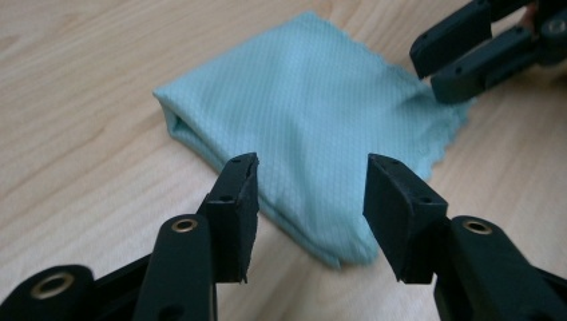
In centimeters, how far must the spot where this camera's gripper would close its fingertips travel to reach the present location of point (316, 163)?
3.2

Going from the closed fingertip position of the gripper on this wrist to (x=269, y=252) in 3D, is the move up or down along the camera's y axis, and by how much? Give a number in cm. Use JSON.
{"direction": "down", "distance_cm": 3.1}

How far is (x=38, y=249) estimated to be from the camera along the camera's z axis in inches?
4.46

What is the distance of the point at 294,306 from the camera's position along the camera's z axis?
11.1 centimetres

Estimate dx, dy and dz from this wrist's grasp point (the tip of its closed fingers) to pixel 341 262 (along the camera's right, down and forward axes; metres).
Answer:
(0.015, 0.035, 0.007)

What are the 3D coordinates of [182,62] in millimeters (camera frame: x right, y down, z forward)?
(-61, -59, 174)

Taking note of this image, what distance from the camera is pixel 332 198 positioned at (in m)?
0.134

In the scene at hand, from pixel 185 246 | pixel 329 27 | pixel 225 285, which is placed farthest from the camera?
pixel 329 27

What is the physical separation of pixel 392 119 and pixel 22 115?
0.634 feet

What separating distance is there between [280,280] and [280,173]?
47mm

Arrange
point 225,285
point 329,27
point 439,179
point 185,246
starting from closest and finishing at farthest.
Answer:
1. point 185,246
2. point 225,285
3. point 439,179
4. point 329,27

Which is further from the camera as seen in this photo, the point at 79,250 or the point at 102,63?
the point at 102,63

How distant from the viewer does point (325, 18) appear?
0.686ft

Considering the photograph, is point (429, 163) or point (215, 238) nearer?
point (215, 238)

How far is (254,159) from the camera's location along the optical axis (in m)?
0.096

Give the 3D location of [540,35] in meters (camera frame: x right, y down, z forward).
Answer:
(0.109, -0.053, 0.122)

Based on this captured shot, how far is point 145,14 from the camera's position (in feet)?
0.637

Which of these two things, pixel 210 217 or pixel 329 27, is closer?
pixel 210 217

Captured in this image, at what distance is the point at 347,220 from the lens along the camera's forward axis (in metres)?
0.127

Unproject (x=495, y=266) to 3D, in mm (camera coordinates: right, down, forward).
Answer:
(39, 19, 53)

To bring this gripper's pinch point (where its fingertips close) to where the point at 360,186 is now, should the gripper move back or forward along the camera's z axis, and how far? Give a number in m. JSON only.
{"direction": "forward", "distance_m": 0.026}

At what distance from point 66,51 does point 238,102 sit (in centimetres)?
11.2

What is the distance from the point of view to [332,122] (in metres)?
0.158

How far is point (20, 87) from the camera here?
0.153 m

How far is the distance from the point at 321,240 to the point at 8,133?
156 millimetres

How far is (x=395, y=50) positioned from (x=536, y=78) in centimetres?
9.8
